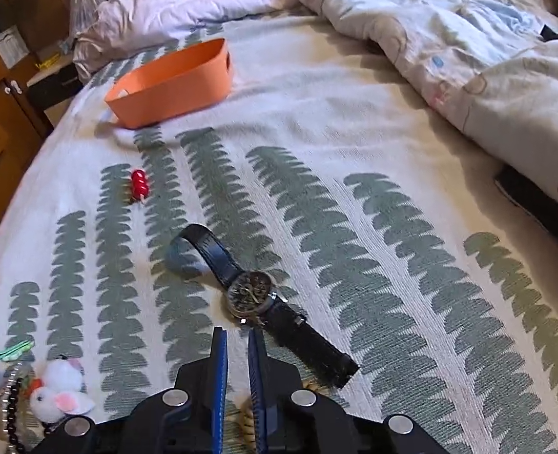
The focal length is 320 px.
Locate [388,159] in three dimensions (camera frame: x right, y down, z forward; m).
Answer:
(0.111, -0.069, 0.304)

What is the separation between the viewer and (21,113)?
45.30 inches

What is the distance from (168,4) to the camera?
0.696m

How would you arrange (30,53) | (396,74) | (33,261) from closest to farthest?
(33,261)
(396,74)
(30,53)

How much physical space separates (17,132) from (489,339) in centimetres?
178.8

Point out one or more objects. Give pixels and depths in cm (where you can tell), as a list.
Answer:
- dark-strap watch [254,294]: 21.7 cm
- brown coil hair tie [247,423]
- white plush toy [60,390]: 17.2 cm

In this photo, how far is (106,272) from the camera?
27.1 cm

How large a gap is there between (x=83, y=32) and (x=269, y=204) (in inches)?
38.31

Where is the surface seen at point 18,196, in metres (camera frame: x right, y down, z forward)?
(-0.437, -0.066, 0.406)

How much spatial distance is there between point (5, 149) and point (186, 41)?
865 mm

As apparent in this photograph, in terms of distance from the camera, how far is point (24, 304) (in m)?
0.251

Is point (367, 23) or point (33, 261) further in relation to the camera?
point (367, 23)

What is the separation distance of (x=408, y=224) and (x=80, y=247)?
0.327 m

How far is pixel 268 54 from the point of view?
550 millimetres

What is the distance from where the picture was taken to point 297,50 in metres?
0.551

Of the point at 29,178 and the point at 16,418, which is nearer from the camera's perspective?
the point at 16,418

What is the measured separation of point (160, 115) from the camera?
1.403 ft

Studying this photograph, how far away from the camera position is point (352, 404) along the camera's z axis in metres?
0.168
